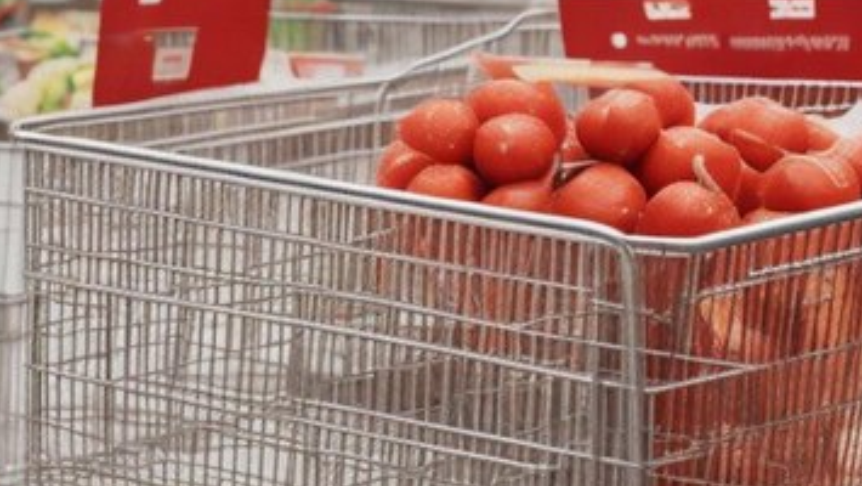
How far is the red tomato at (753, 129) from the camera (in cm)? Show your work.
Endpoints: (701, 128), (810, 128)
Physical size ~ 13.4 cm
Size in the image = 810 - 701 = 109 px
Focal length ~ 2020 px
Distance = focal length * physical size / size in the image = 2020 * 13.4 / 109 = 248.3 cm
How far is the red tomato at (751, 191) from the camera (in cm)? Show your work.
Endpoints: (750, 166), (746, 215)
Physical size ~ 5.9 cm
Size in the image = sqrt((750 - 746)**2 + (215 - 166)**2) = 49 px
Distance = focal length * physical size / size in the image = 2020 * 5.9 / 49 = 243.2 cm
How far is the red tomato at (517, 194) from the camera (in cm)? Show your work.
Endpoints: (482, 199), (550, 201)
Physical size ~ 8.0 cm
Size in the image = sqrt((550 - 482)**2 + (201 - 199)**2) = 68 px
Distance = focal length * physical size / size in the image = 2020 * 8.0 / 68 = 237.6 cm
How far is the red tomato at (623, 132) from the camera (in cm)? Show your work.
Endpoints: (574, 127), (662, 127)
Physical size ~ 10.4 cm
Size in the image = 662 - 574 = 88 px
Distance = focal length * physical size / size in the image = 2020 * 10.4 / 88 = 238.7 cm
